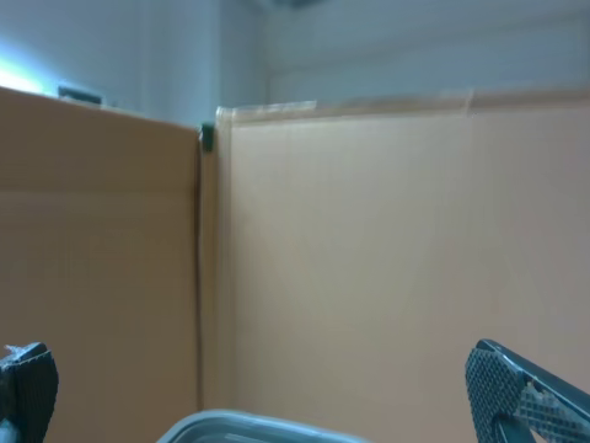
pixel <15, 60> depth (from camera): 154 centimetres
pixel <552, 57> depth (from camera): 175 centimetres
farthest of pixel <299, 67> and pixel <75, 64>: pixel <299, 67>
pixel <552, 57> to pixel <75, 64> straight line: 209 centimetres
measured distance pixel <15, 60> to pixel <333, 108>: 149 centimetres
